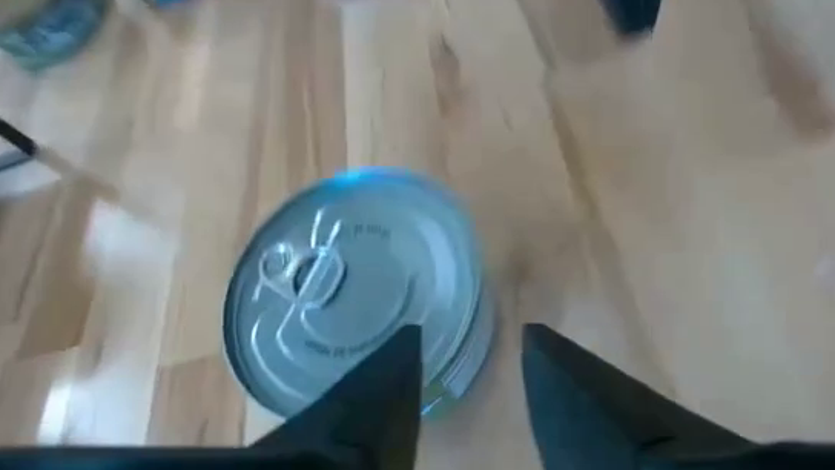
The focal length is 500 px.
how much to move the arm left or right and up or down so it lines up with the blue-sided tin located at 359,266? left: 3.3 cm / up: 0.2 cm
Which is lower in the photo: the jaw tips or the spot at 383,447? the spot at 383,447
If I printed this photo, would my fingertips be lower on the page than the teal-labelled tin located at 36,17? yes
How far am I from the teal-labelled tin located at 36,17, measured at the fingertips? 39.4 cm
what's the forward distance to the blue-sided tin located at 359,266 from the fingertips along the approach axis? 4.8 cm
